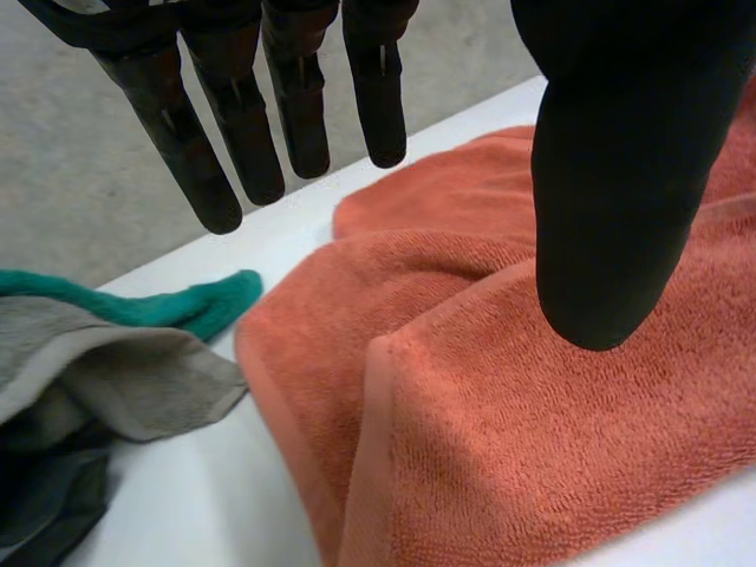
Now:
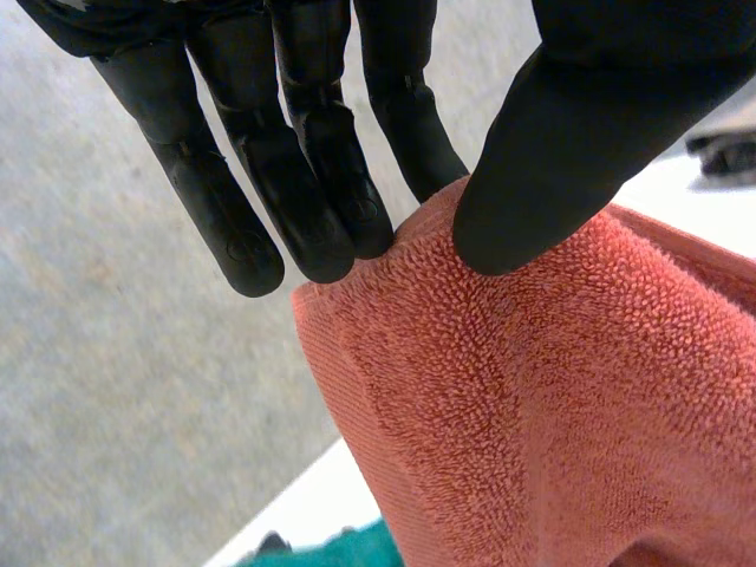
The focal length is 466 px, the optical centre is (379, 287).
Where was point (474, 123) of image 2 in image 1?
out of view
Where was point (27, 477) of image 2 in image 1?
out of view
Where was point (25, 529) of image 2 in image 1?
out of view
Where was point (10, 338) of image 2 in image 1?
out of view
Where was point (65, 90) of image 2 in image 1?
out of view
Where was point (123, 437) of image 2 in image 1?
out of view
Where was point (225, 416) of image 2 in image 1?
[55, 172]
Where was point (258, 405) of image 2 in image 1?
[101, 173]
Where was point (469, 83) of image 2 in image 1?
out of view
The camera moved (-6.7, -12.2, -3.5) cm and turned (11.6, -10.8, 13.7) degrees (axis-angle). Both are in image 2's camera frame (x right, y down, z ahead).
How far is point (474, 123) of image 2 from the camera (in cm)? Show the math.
Same point in image 1: out of view, so can't triangulate
Depth ≈ 82.5 cm
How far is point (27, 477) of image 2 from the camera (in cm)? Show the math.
Same point in image 1: out of view, so can't triangulate
Depth ≈ 57.9 cm
